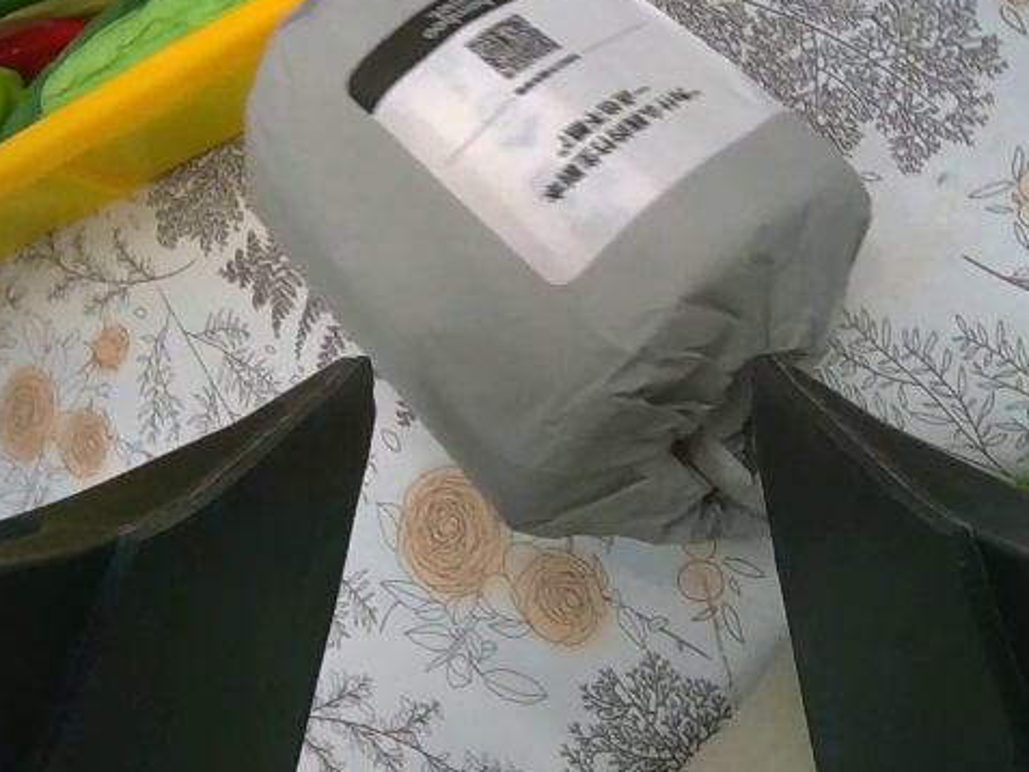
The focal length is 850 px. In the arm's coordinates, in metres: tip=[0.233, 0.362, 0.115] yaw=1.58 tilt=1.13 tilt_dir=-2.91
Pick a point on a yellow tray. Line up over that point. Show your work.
Yellow tray: pixel (175, 104)
Going straight down, the gripper lands at: (560, 379)
Error right in the image ≈ -0.159 m
Error up in the image ≈ 0.095 m
Image right, in the arm's axes = (cos(yaw), sin(yaw)) = (cos(1.58), sin(1.58)) = (-0.009, 1.000)
Image up, in the arm's axes = (-sin(yaw), cos(yaw)) = (-1.000, -0.009)
Move = error right × image right + error up × image up = -0.159 × (-0.009, 1.000) + 0.095 × (-1.000, -0.009) = (-0.094, -0.160) m
New position = tip + move = (0.233, 0.362) + (-0.094, -0.160) = (0.139, 0.202) m
Distance to move = √((-0.094)² + (-0.160)²) = 0.186 m
Lined up before moving (within 0.02 m)? 0.186 ≥ 0.02, so no
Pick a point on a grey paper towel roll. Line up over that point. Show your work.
Grey paper towel roll: pixel (559, 218)
Going straight down, the gripper lands at: (560, 379)
Error right in the image ≈ 0.003 m
Error up in the image ≈ 0.027 m
Image right, in the arm's axes = (cos(yaw), sin(yaw)) = (cos(1.58), sin(1.58)) = (-0.009, 1.000)
Image up, in the arm's axes = (-sin(yaw), cos(yaw)) = (-1.000, -0.009)
Move = error right × image right + error up × image up = 0.003 × (-0.009, 1.000) + 0.027 × (-1.000, -0.009) = (-0.027, 0.003) m
New position = tip + move = (0.233, 0.362) + (-0.027, 0.003) = (0.206, 0.365) m
Distance to move = √((-0.027)² + 0.003²) = 0.027 m
Lined up before moving (within 0.02 m)? 0.027 ≥ 0.02, so no
